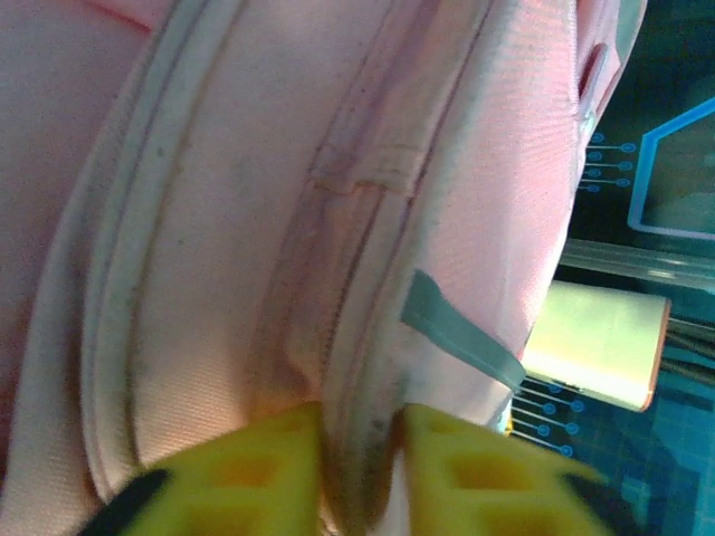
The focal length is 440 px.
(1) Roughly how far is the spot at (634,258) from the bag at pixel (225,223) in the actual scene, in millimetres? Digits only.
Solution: 828
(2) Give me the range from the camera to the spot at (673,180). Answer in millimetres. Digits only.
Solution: 594
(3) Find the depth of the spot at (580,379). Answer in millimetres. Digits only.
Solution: 523
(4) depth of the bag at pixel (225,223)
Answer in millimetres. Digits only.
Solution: 93
